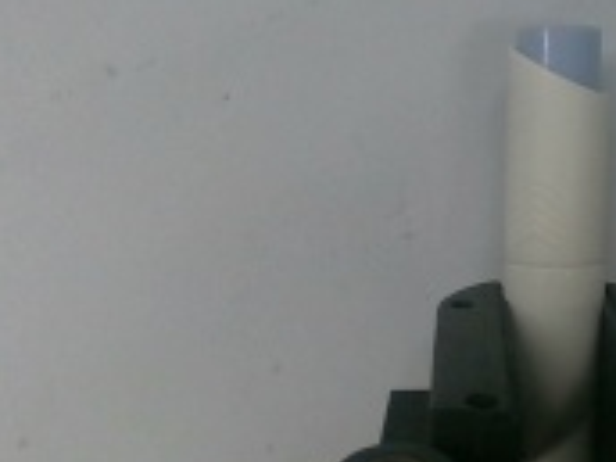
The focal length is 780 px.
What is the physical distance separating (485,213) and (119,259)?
0.180 ft

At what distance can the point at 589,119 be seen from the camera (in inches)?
3.28

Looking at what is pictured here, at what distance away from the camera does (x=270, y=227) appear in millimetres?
118

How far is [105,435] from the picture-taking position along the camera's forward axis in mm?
127

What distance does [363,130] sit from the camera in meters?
0.113

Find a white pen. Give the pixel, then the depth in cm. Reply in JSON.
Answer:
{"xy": [556, 195], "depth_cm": 8.4}

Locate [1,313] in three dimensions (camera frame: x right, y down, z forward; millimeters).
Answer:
(-46, 13, 129)

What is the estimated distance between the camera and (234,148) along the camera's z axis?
11.8 centimetres

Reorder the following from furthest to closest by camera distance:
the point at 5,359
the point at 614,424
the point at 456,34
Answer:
the point at 5,359 → the point at 456,34 → the point at 614,424

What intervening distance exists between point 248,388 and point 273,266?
0.063ft

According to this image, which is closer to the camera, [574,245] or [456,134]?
[574,245]

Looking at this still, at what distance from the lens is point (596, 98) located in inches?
3.33

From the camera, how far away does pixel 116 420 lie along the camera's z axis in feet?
0.414

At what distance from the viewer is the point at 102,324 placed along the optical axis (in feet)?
0.411

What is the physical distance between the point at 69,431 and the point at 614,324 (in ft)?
0.285

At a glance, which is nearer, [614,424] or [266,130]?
[614,424]

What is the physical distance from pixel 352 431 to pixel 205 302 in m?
0.029

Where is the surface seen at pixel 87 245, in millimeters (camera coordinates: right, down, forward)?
(-32, 3, 125)
